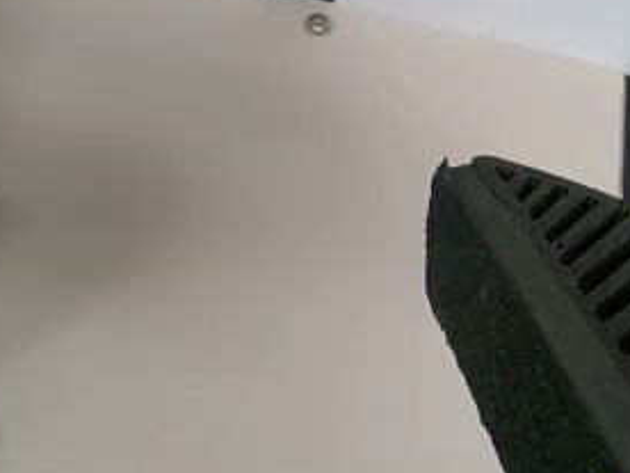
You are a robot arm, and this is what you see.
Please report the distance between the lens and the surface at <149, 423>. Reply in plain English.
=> Somewhere near 35.8 cm.
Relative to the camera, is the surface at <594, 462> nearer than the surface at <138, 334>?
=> yes
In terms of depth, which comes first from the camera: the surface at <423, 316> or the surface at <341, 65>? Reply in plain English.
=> The surface at <423, 316>, it seems.
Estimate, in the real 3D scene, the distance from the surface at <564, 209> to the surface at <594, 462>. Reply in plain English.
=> About 3.5 cm, straight-line.
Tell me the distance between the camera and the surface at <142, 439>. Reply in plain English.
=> I'd say 35.5 cm.
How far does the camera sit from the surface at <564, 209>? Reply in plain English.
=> 10.4 cm.
